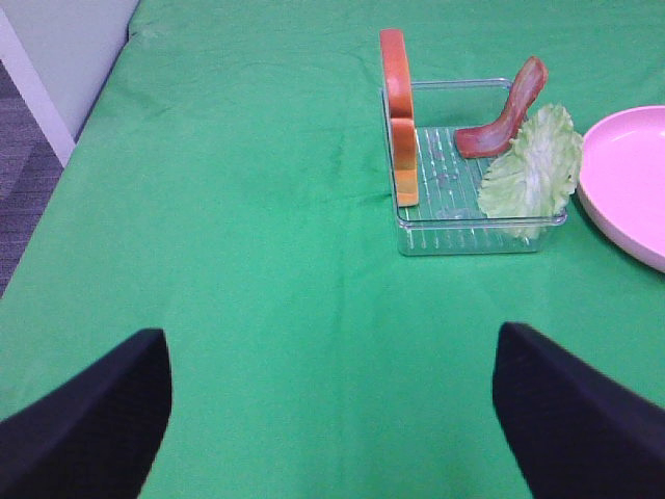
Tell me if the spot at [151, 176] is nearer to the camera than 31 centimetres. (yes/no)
No.
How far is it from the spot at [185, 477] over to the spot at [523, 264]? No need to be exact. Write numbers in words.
Thirty centimetres.
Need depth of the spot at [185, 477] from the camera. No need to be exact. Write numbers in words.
Thirty-three centimetres.
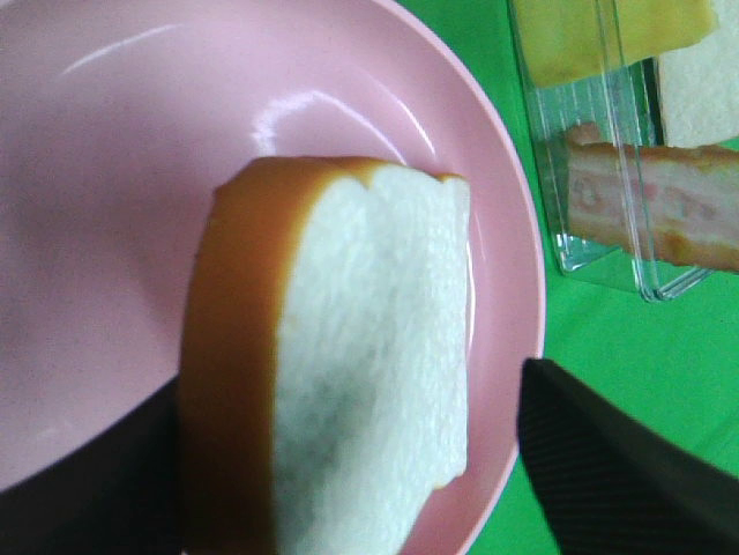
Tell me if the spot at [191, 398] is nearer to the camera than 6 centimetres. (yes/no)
No.
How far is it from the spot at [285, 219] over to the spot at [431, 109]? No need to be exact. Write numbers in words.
Thirteen centimetres.
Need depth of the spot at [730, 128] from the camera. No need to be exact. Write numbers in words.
Twenty-eight centimetres.
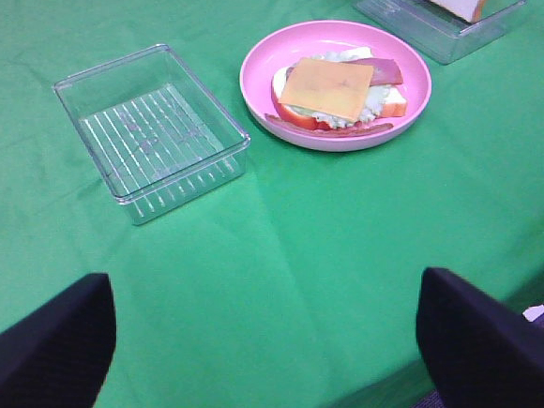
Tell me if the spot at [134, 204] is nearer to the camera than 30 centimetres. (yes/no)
No.
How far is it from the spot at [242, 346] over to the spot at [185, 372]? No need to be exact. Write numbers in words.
Five centimetres.
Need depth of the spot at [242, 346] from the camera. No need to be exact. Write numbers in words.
Thirty-six centimetres.
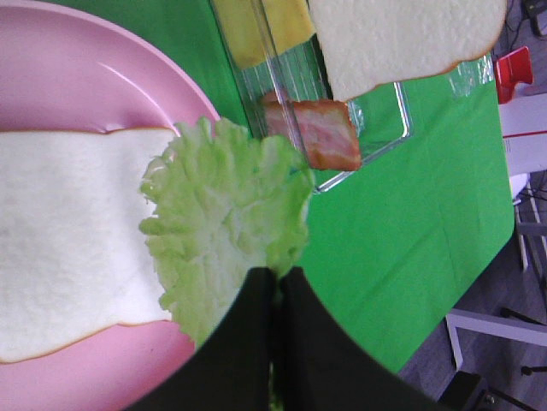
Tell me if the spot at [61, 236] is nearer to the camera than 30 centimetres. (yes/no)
Yes.
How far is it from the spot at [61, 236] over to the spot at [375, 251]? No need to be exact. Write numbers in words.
Twenty-eight centimetres.
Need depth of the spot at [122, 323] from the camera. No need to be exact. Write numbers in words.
Twenty-one centimetres.
